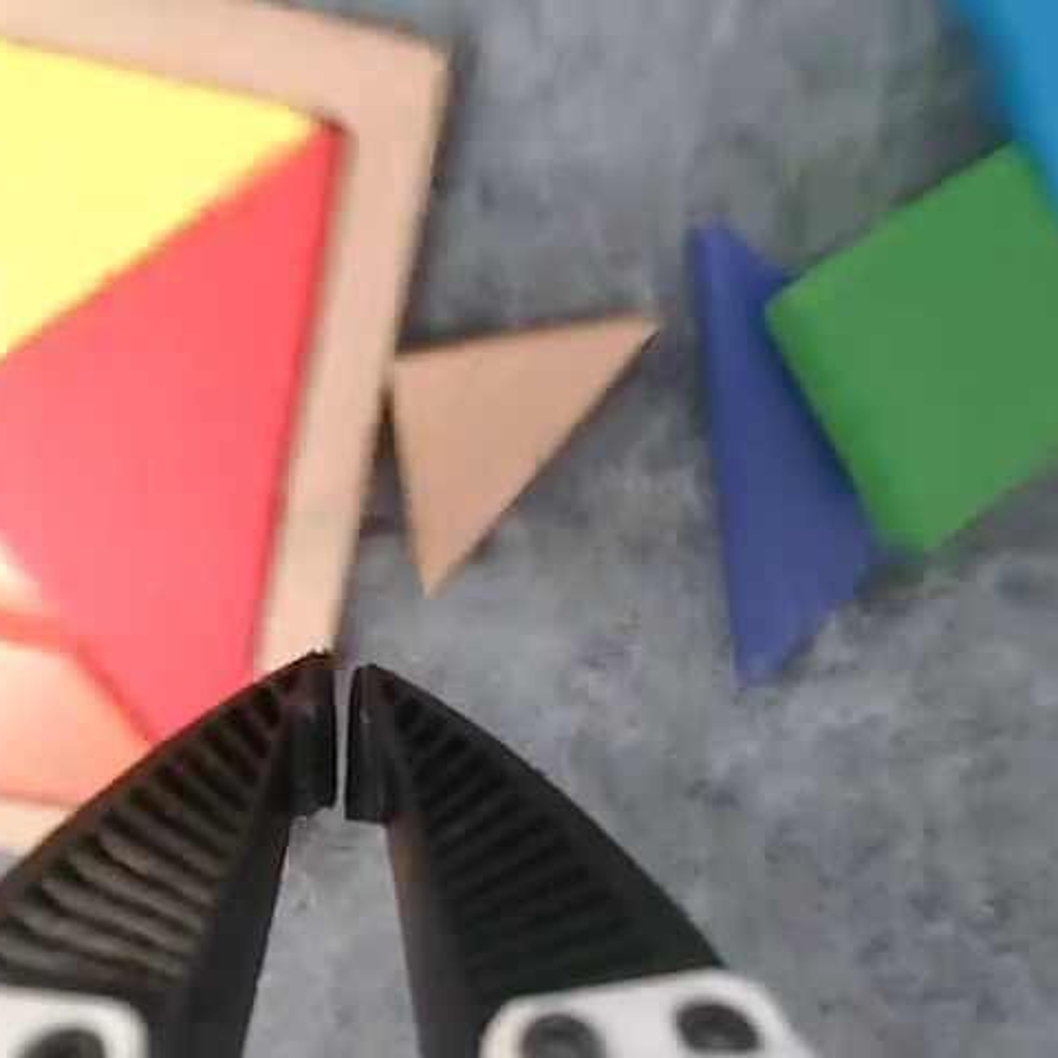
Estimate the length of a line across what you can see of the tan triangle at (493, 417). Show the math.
True size ≈ 2.3 cm
Edge pixels: (415, 351), (546, 463)
Size in the image = √((546 − 415)² + (463 − 351)²) = 172 px
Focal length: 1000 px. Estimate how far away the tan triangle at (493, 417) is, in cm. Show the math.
Depth = focal length × true size ÷ size in the image = 1000 × 2.3 ÷ 172 = 13.4 cm
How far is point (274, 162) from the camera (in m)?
0.121
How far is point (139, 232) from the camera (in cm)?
12.4
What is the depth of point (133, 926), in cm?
8.3
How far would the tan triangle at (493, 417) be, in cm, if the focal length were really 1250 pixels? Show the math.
Depth = focal length × true size ÷ size in the image = 1250 × 2.3 ÷ 172 = 16.7 cm
